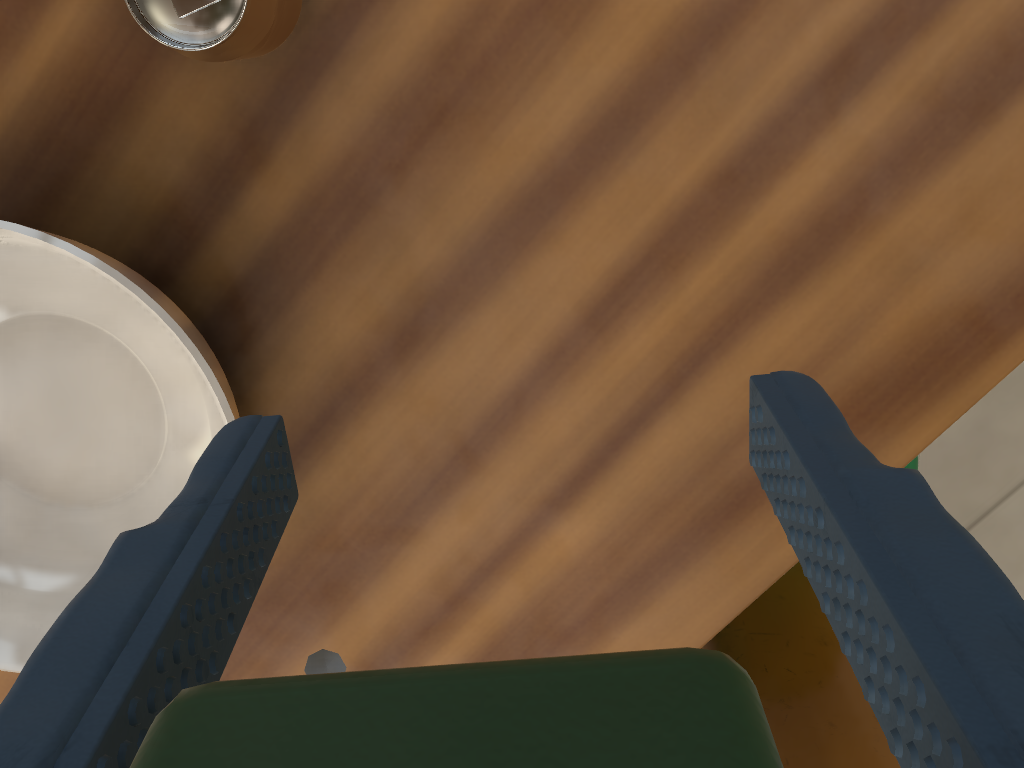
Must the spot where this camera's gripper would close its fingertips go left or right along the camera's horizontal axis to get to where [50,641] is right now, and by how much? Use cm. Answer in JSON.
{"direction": "left", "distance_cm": 5.4}

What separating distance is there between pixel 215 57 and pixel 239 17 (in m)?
0.02

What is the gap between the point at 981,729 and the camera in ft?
0.28

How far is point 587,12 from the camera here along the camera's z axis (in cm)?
29.2

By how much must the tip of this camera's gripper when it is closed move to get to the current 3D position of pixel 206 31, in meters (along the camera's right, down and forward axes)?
(-0.081, -0.102, 0.081)

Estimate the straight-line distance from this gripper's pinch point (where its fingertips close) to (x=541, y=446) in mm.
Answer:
177

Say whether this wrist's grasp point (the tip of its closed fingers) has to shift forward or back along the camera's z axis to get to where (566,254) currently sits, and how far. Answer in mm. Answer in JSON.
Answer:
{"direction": "forward", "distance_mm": 151}

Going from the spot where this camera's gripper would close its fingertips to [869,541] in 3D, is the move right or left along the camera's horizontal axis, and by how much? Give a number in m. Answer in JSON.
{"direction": "right", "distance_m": 0.042}

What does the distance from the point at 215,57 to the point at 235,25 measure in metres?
0.02

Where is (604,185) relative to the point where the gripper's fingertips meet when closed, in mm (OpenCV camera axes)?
(29, -74, 142)

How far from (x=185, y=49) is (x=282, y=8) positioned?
0.03 m

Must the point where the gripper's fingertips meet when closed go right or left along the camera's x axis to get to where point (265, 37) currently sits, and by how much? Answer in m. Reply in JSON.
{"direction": "left", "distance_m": 0.069}

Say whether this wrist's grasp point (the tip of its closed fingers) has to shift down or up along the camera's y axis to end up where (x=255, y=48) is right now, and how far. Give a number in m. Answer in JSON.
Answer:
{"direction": "up", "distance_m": 0.103}

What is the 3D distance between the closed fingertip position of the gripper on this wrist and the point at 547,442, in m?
0.18

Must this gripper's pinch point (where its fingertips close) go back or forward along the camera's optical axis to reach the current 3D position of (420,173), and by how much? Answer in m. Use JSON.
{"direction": "forward", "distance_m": 0.143}

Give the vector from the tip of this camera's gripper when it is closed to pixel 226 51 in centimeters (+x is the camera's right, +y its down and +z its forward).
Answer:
(-7.8, -9.9, 8.8)

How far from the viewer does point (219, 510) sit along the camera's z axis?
136mm

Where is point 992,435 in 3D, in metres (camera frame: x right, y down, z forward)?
(0.582, 0.062, 1.150)

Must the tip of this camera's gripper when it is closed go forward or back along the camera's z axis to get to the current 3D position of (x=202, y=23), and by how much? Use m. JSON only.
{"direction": "forward", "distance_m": 0.080}

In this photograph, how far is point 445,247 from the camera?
1.050ft
